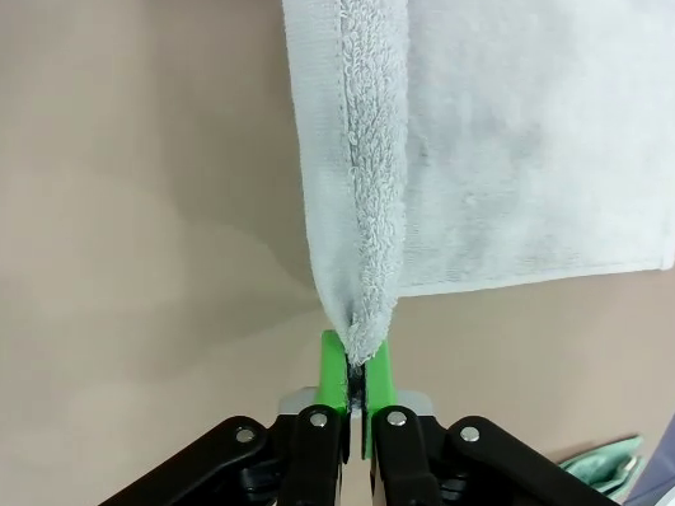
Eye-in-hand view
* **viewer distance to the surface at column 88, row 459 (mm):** 236
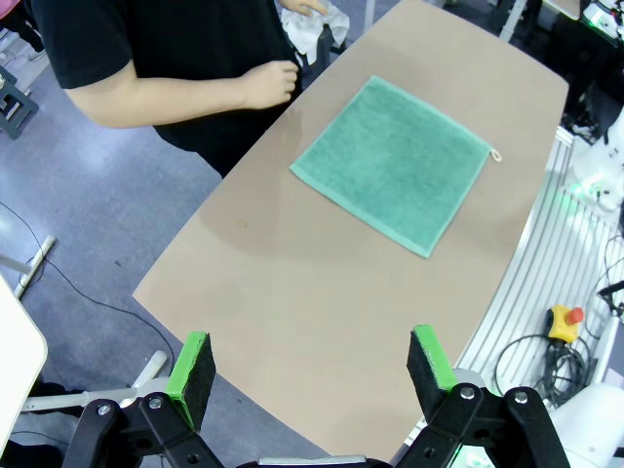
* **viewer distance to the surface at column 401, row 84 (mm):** 813
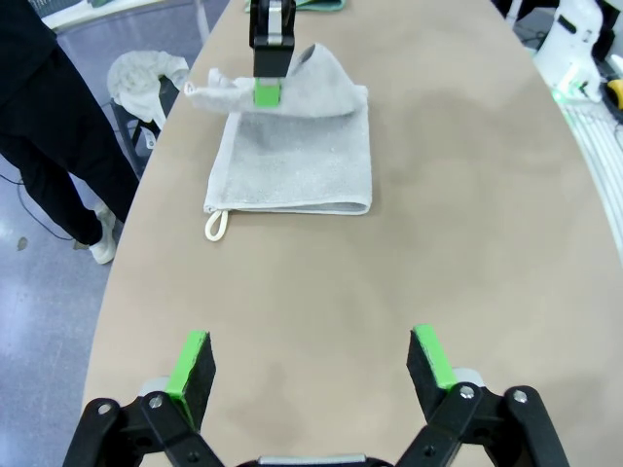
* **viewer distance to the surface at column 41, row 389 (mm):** 1063
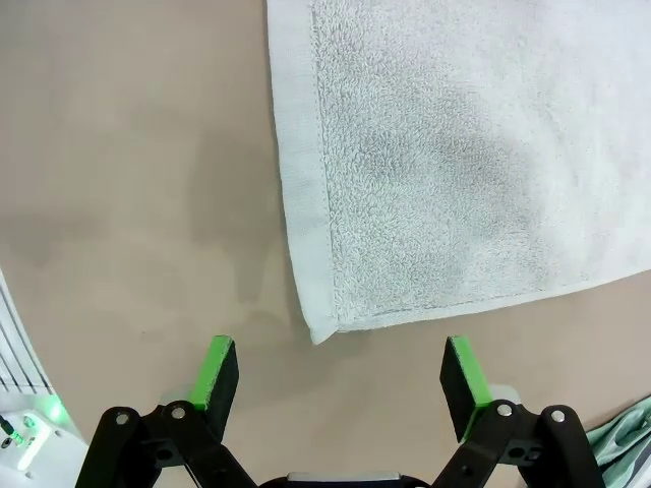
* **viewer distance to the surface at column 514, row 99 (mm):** 146
